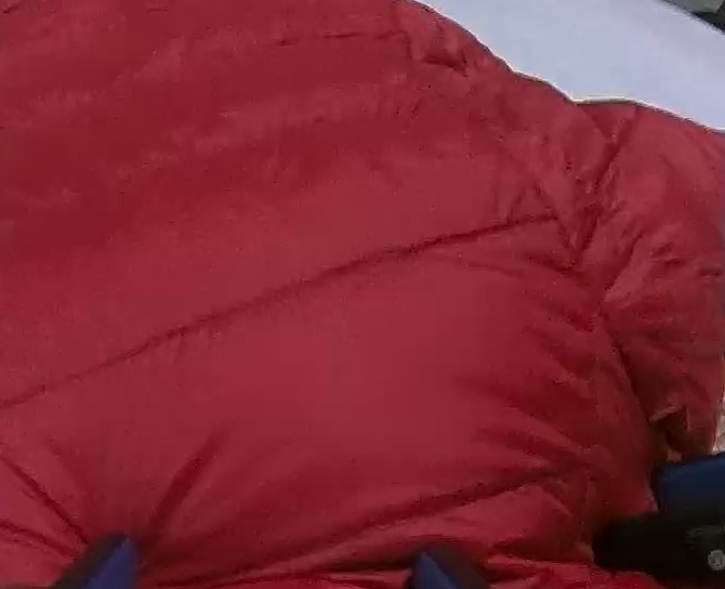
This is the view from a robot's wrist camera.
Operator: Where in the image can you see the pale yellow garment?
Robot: pale yellow garment not visible
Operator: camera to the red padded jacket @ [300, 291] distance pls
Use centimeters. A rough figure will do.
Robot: around 16 centimetres
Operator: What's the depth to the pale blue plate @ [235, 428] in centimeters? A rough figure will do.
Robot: pale blue plate not found
